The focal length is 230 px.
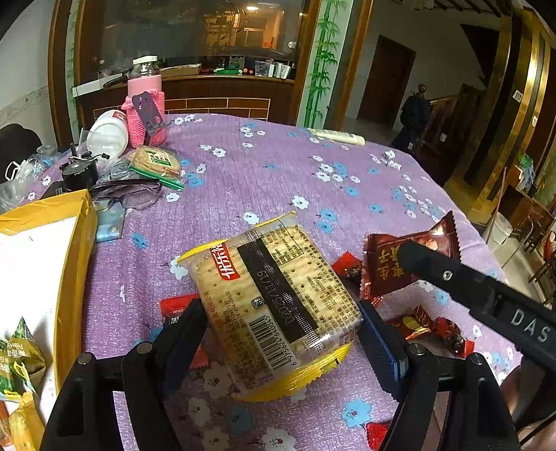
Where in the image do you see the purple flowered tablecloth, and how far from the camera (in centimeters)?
[269,176], 34.6 centimeters

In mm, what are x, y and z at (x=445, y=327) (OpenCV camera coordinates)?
(178, 104, 176)

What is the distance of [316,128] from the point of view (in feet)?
4.221

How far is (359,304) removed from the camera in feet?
0.337

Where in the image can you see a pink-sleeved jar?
(136,123)

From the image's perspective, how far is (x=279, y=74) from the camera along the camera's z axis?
0.921 m

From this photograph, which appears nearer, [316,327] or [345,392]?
[316,327]

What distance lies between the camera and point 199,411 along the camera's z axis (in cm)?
11.0

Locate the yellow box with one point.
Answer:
(71,251)

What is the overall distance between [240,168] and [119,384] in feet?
1.100

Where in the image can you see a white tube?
(338, 136)

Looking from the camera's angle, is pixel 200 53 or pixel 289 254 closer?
pixel 289 254

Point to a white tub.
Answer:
(108, 133)

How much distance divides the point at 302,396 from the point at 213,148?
0.396m

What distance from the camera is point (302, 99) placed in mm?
1139

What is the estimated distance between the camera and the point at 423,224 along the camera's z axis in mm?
324

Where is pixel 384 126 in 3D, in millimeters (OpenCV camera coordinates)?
(2222, -2129, 4140)

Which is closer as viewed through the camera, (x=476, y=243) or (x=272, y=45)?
(x=476, y=243)

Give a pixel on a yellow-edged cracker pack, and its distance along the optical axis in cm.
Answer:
(276,303), 10.2 cm

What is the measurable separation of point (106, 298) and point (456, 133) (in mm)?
3608

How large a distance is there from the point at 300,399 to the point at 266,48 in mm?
1367

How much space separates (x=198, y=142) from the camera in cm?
40.9

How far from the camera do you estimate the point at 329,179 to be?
1.228 feet
